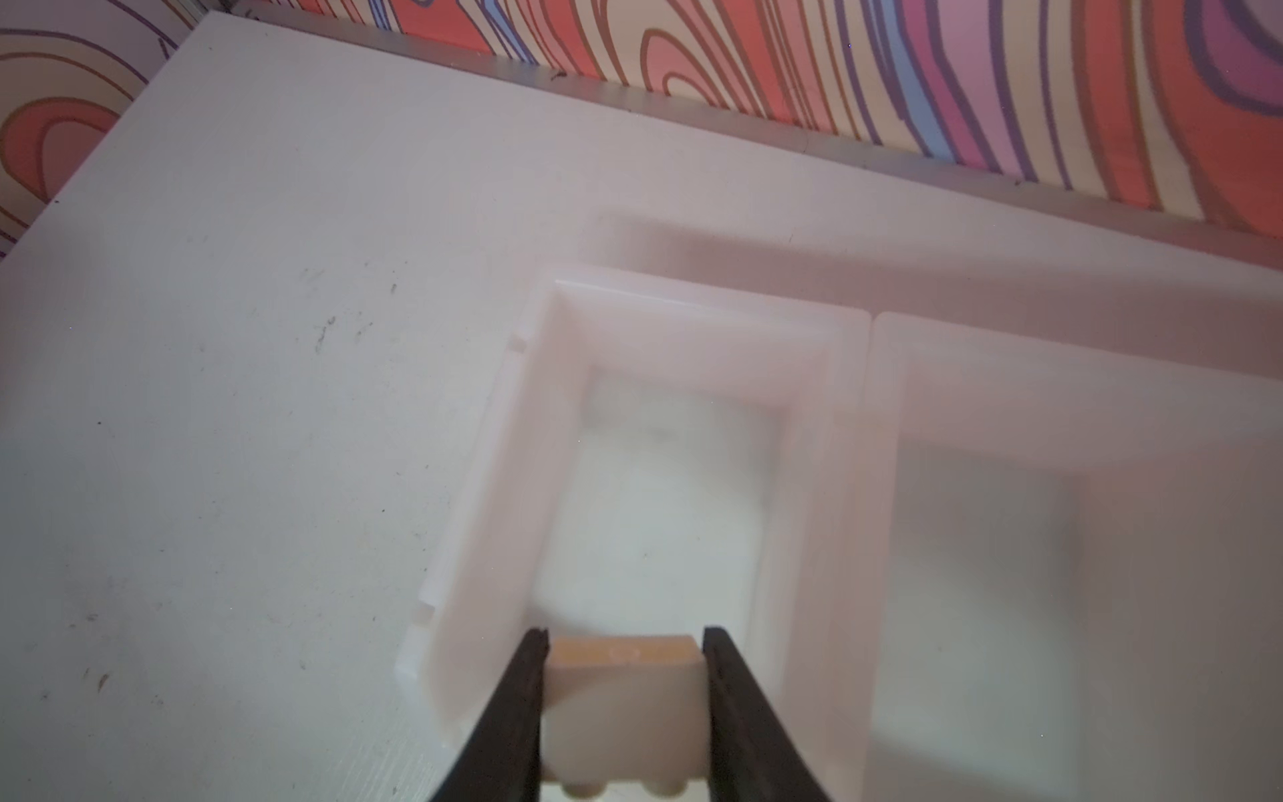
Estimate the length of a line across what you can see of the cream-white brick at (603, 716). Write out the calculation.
Actual span ≈ 2.8 cm
Edges: (542, 715), (709, 718)
Span in pixels = √((709 - 542)² + (718 - 715)²) = 167 px
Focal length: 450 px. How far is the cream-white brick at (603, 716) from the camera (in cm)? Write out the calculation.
Distance = focal length × actual span / span in pixels = 450 × 2.8 / 167 = 7.5 cm
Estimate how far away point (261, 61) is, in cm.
37.6
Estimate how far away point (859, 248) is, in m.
0.241
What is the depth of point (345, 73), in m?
0.354
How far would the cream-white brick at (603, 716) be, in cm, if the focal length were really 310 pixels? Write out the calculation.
Distance = focal length × actual span / span in pixels = 310 × 2.8 / 167 = 5.2 cm
